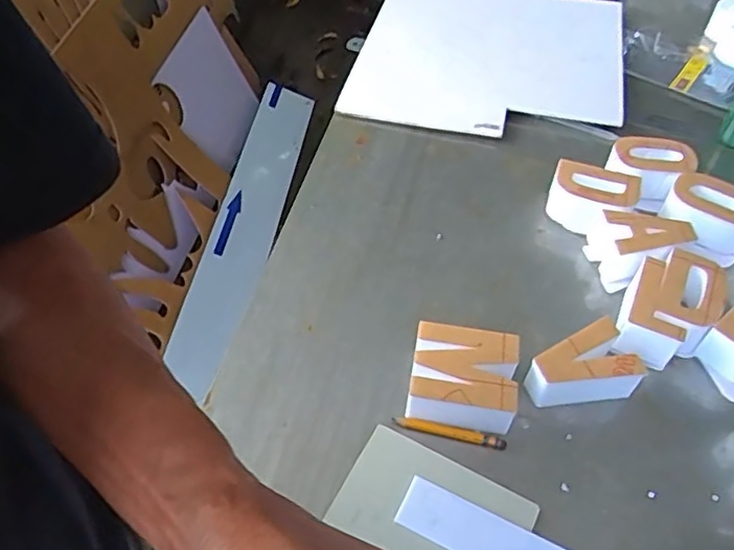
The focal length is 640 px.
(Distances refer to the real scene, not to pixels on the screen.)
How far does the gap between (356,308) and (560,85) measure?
51.4 centimetres

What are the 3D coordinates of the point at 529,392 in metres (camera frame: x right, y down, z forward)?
(0.135, 0.097, 0.527)

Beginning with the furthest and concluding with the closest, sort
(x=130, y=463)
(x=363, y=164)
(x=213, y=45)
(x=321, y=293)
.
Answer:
1. (x=213, y=45)
2. (x=363, y=164)
3. (x=321, y=293)
4. (x=130, y=463)

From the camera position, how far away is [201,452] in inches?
10.00

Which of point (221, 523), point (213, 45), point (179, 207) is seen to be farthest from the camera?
point (213, 45)

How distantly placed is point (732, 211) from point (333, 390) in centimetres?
43.1

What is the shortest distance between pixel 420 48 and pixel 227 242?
2.471 ft

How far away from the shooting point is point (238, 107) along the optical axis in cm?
177.2

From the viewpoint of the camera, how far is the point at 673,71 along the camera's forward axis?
87.1cm

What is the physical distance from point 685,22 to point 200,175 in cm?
111.3

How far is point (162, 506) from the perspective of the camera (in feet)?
0.822

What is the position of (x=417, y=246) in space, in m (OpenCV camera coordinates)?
(0.051, -0.029, 0.643)

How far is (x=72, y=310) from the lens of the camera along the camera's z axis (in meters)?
0.304

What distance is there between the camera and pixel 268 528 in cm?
22.7

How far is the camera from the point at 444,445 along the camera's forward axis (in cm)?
50.8

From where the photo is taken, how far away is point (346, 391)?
0.538 meters

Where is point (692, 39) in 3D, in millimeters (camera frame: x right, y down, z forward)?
(476, -344, 930)

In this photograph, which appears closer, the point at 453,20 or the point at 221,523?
the point at 221,523

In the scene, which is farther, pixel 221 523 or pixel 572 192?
pixel 572 192

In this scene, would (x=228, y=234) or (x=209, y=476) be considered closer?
(x=209, y=476)

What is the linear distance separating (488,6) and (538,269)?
0.535 meters

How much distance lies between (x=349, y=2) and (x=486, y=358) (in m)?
1.918

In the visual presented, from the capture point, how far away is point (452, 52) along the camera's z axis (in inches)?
39.49
